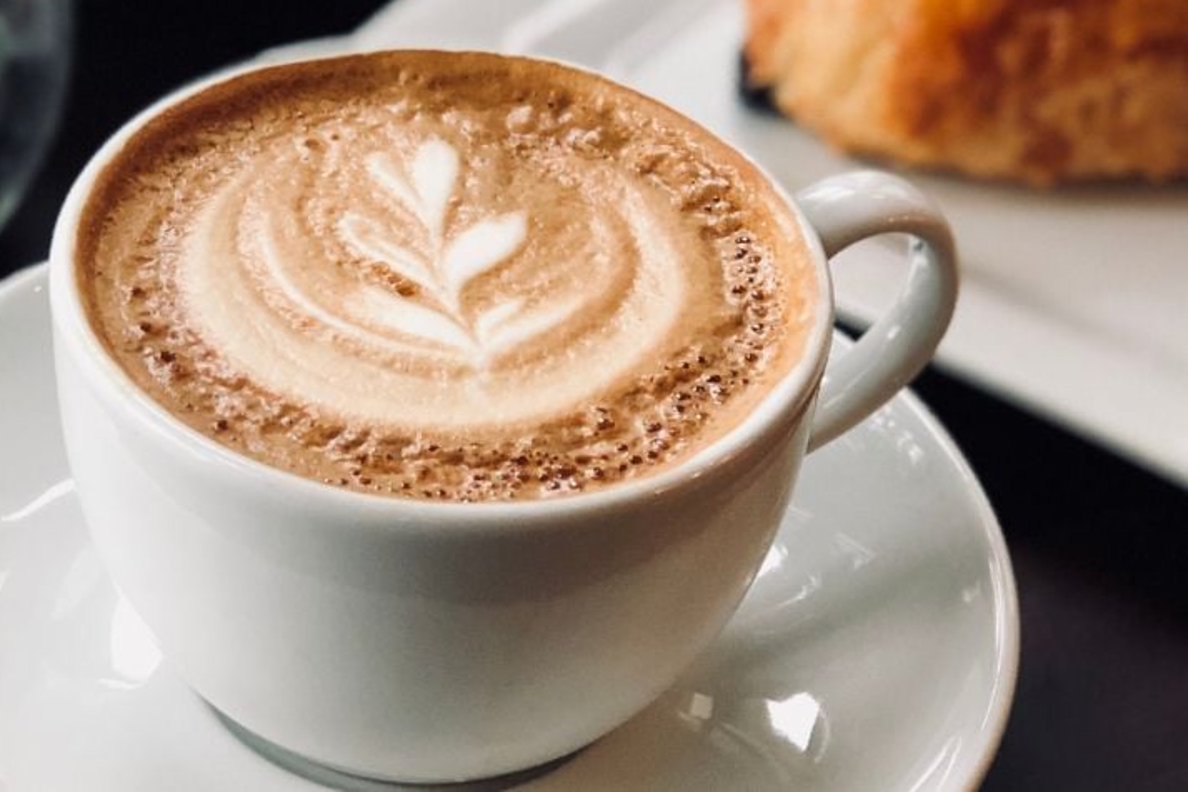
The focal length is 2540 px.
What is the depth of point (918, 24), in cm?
48.2
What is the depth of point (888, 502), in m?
0.37
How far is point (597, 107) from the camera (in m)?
0.37
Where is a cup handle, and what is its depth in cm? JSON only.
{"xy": [913, 307], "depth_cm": 35.5}
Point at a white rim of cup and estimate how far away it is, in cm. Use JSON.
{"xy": [402, 506], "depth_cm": 29.7}
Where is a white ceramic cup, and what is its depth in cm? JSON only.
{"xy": [447, 572], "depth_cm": 30.1}
